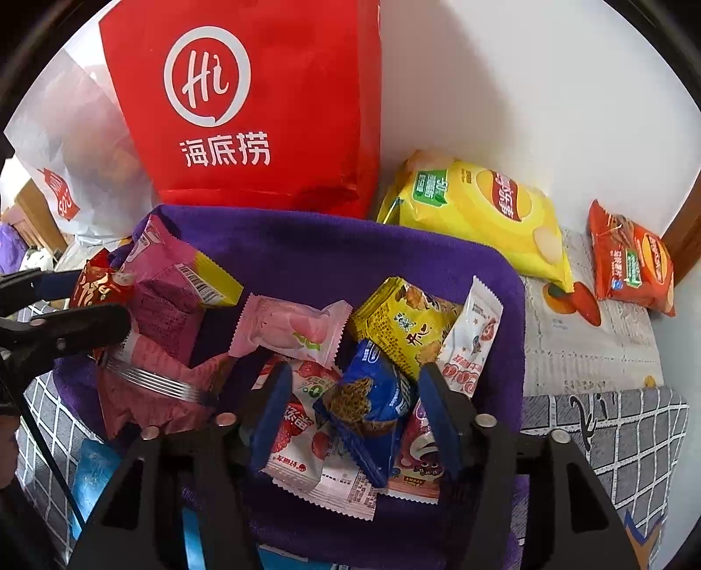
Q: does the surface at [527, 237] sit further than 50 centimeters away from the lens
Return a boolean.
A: False
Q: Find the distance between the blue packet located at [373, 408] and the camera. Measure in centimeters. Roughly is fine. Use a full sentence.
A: The z-distance from the camera to the blue packet located at [373, 408] is 12 centimeters.
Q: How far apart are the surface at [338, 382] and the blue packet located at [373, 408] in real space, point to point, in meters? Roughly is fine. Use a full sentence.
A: The actual distance between the surface at [338, 382] and the blue packet located at [373, 408] is close to 0.02 meters.
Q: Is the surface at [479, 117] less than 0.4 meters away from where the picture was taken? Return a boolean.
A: True
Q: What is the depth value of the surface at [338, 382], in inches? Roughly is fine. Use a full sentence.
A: The distance between the lens and the surface at [338, 382] is 5 inches.
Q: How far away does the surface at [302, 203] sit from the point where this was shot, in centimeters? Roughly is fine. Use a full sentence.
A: The surface at [302, 203] is at a depth of 20 centimeters.
